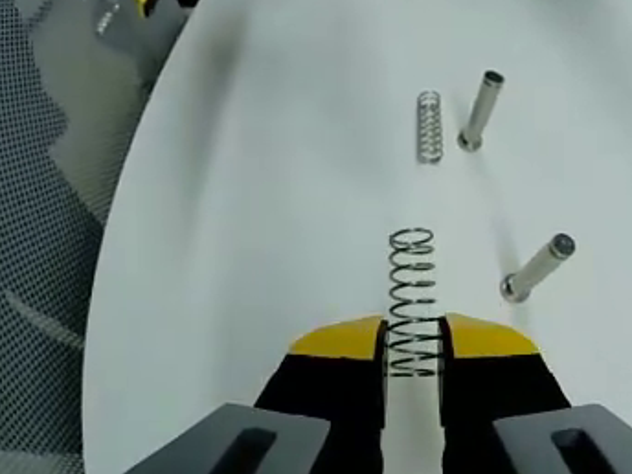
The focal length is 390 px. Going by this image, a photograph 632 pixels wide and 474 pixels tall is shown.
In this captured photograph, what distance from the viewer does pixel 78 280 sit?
0.713 feet

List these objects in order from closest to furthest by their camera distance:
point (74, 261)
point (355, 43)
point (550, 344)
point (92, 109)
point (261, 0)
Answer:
point (550, 344)
point (74, 261)
point (92, 109)
point (355, 43)
point (261, 0)

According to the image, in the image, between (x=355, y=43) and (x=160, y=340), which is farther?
(x=355, y=43)

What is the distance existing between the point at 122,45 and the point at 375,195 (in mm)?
230

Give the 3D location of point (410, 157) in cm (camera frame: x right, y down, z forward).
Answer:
(5.8, -4.9, 23.0)

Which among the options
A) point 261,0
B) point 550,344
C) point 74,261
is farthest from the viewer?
point 261,0

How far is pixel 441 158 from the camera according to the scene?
22.8 cm

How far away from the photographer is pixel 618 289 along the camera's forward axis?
179mm

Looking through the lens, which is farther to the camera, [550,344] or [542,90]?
[542,90]

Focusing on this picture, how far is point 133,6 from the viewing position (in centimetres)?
25.9

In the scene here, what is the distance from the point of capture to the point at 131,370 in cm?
17.9

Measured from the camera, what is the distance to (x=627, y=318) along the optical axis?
0.17m

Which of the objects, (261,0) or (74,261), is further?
(261,0)

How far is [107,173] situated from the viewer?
0.25m

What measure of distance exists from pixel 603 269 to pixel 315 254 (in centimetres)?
16.9

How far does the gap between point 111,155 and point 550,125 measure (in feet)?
1.05

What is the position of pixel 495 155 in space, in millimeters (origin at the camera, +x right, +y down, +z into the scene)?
(115, -50, 228)

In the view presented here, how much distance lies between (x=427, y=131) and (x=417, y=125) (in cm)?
1.3

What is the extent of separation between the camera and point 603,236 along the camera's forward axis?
19.5 cm

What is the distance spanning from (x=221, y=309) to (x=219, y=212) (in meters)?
0.06

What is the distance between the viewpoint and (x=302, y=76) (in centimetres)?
26.6

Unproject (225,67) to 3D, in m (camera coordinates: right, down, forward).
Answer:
(-0.074, -0.125, 0.274)

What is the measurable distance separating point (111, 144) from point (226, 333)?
0.16 metres
